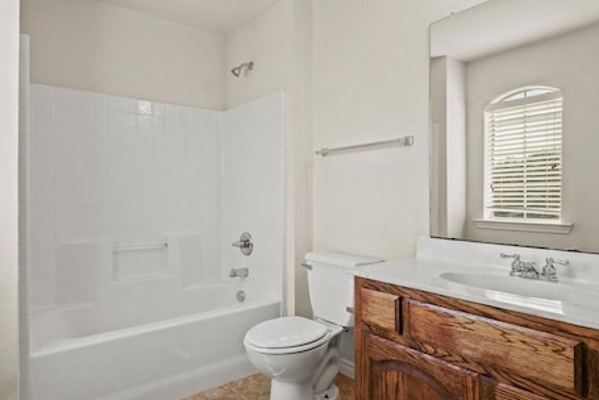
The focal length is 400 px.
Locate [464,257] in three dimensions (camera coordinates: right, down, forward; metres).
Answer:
(0.71, 0.25, 1.86)

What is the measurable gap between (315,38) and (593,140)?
5.41ft

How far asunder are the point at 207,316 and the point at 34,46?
76.8 inches

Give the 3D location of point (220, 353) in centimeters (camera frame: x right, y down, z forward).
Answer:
(-46, 87, 229)

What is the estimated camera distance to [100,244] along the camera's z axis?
2.56 metres

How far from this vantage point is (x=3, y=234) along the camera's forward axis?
4.97ft

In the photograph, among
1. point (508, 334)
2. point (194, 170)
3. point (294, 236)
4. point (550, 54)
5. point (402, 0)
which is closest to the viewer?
point (508, 334)

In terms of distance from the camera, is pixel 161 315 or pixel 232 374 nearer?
pixel 232 374

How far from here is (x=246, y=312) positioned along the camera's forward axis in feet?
7.93

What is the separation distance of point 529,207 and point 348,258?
87 cm

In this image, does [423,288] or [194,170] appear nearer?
[423,288]

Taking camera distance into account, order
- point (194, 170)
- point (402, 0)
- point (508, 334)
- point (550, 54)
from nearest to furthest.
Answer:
point (508, 334) → point (550, 54) → point (402, 0) → point (194, 170)

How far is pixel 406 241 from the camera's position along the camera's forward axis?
215 cm

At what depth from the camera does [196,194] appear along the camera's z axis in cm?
304

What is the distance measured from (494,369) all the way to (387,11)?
1794 millimetres

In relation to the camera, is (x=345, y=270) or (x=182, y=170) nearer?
(x=345, y=270)

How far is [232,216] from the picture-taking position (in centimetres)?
308

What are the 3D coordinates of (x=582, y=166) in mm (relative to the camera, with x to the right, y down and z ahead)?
(1015, -123, 1586)

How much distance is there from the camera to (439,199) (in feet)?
6.53

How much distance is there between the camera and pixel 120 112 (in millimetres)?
2649

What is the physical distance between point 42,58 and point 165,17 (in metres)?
0.90

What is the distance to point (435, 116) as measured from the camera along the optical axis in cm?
201

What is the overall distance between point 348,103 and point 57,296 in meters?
2.14
